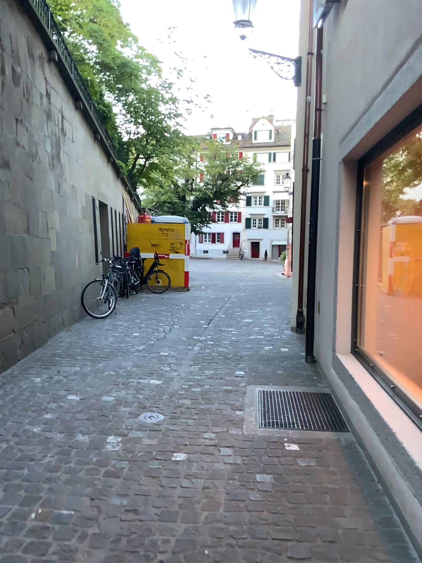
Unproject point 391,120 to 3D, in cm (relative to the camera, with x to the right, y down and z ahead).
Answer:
(101, -86, 259)

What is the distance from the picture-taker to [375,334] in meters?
3.30

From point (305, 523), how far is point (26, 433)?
1949 millimetres

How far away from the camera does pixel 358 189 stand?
4.00 meters

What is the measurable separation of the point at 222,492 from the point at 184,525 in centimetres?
34

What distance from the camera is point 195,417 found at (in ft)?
11.6

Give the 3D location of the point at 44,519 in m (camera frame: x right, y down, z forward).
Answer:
(-0.78, 1.14, 2.19)

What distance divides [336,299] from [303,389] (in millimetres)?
889

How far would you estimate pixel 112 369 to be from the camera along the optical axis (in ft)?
15.7

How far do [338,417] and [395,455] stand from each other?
1397 millimetres

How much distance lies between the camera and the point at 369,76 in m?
2.93

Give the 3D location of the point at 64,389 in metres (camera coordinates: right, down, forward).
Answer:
(-1.28, 0.99, 4.06)

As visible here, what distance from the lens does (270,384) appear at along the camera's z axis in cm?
440

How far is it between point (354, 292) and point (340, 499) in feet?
6.87

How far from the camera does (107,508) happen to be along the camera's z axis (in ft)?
7.57

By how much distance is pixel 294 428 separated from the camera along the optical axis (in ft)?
10.9

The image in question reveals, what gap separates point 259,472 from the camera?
268 centimetres

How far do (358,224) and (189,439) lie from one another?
2.29 meters
